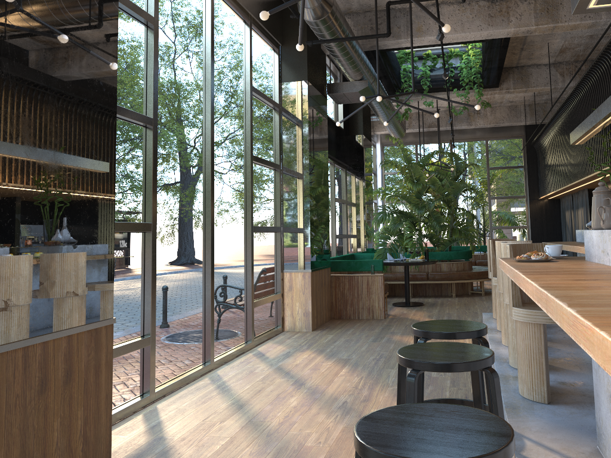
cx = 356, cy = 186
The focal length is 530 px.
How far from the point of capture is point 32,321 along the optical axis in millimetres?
2423

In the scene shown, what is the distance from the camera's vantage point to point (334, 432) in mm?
3255

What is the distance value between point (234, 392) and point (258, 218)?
8.15 ft

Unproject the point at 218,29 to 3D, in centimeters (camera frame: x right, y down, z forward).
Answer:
(-142, -162, 547)

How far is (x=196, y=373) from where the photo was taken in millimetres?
4608

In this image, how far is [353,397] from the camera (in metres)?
3.95

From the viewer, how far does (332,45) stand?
641cm

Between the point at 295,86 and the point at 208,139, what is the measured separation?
2.27 meters

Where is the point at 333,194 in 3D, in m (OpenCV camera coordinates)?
(-0.41, 0.15, 9.90)

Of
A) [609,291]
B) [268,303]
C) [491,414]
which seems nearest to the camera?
[609,291]

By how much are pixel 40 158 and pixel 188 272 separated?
2.33 m

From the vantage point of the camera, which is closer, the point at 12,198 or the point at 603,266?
the point at 603,266

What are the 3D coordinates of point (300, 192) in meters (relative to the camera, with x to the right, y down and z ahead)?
(-0.73, 0.08, 6.93)

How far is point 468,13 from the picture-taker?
743cm

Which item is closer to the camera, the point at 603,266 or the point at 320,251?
the point at 603,266

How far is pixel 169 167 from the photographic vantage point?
442cm

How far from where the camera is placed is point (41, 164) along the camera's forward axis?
8.25ft

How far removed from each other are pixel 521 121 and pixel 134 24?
11.3 meters

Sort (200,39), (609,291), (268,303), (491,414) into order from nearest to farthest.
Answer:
(609,291) < (491,414) < (200,39) < (268,303)

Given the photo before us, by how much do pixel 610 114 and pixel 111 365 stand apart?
4726 mm

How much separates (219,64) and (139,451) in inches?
145

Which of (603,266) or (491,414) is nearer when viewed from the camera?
(491,414)

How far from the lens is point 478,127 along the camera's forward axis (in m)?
14.1
